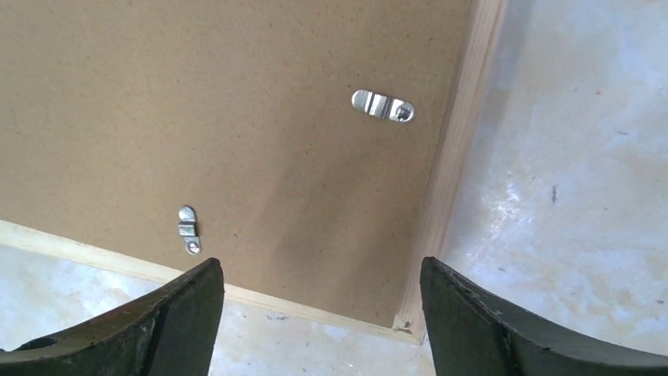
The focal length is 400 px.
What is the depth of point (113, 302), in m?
0.236
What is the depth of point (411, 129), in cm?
15.1
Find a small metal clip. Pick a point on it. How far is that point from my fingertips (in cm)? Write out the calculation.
Where the fingertips would meet: at (321, 265), depth ≈ 14.9 cm
Small metal clip: at (382, 106), depth ≈ 14.9 cm
Forward = object depth − fingertip depth = 14.9 − 14.9 = 0.0 cm
Right of the fingertips ≈ 2.3 cm
Down from the fingertips ≈ -5.9 cm
Total distance = √(forward² + right² + down²) = √(0.0² + 2.3² + (-5.9)²) = 6.3 cm
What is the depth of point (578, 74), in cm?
15.0
